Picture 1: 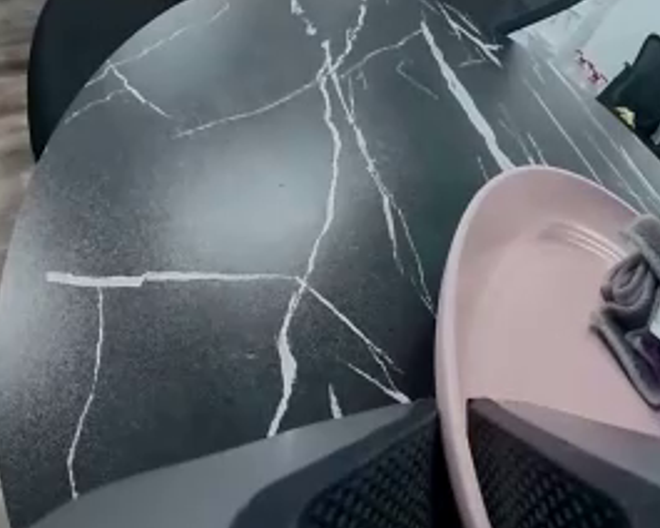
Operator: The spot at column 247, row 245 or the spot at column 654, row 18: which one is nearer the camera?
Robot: spot at column 247, row 245
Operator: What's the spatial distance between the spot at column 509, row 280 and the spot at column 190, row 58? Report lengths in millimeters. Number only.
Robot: 177
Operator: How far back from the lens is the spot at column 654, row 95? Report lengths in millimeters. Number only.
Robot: 1599
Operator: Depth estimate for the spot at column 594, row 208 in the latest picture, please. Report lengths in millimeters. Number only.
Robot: 169
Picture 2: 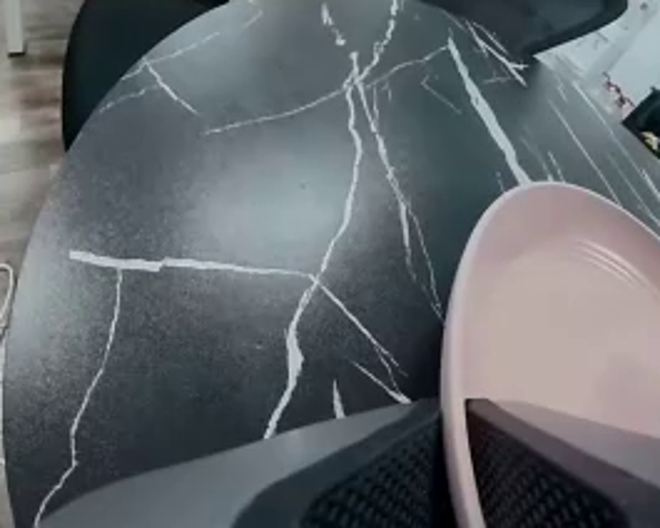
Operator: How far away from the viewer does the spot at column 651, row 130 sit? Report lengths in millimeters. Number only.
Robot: 1638
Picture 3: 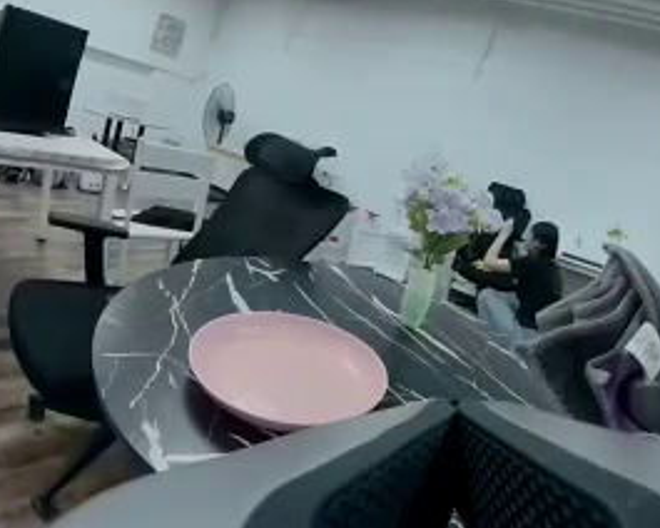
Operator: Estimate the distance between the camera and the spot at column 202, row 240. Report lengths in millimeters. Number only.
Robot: 1286
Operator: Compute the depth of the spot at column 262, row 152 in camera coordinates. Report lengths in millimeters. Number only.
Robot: 1255
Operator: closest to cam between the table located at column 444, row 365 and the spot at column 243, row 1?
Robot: table located at column 444, row 365
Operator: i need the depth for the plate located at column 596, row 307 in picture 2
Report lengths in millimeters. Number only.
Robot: 157
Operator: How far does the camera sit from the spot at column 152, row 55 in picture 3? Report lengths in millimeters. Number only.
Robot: 4831
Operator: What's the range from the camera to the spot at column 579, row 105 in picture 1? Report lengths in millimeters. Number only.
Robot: 409
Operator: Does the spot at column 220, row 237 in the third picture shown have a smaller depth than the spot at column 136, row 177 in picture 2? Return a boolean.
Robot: false
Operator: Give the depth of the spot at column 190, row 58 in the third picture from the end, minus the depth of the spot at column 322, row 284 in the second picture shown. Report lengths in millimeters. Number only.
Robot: 35
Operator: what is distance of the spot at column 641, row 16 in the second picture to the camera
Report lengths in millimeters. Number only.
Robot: 1608
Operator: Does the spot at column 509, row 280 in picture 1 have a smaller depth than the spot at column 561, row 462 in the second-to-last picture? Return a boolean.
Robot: false
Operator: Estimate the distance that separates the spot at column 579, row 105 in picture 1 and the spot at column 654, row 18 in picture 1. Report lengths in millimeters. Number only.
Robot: 2533
